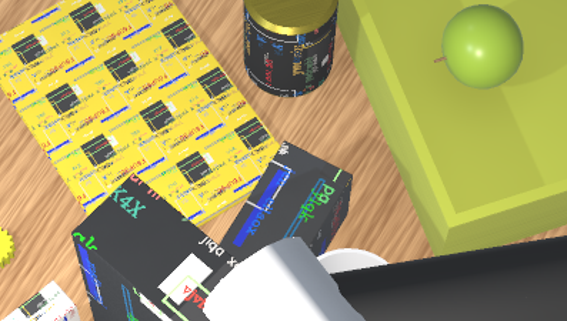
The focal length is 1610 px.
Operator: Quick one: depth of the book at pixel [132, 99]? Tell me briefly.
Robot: Estimated at 4.3 feet.
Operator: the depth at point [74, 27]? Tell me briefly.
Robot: 4.4 feet.
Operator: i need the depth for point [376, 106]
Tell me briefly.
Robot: Roughly 4.3 feet.
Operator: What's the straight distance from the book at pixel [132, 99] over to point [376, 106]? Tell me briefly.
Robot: Roughly 0.7 feet in a straight line.
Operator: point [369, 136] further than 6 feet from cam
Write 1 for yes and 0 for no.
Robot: 0
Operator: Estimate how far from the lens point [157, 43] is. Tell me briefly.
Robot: I'd estimate 4.4 feet.
